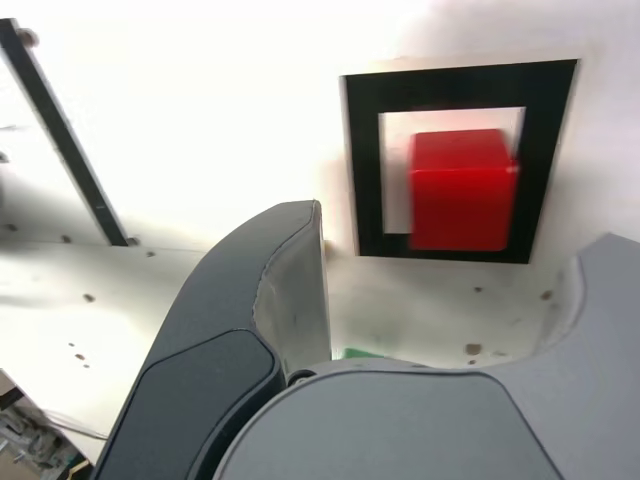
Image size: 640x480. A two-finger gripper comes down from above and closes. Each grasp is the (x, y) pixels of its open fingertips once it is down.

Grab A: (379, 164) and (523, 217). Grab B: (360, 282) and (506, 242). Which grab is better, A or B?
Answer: A

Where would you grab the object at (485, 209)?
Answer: [[390, 181], [527, 177]]

